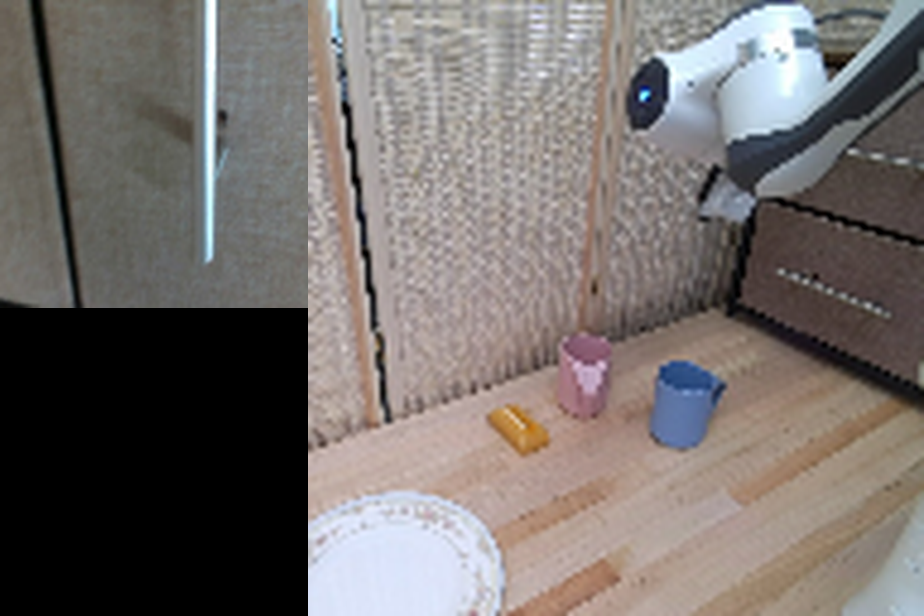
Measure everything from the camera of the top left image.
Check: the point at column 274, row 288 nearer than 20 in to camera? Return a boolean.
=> true
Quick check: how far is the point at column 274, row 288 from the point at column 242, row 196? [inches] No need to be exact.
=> 2
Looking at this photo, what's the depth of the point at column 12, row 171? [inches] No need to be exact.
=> 13
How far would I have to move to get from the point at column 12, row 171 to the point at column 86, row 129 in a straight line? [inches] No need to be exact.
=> 3
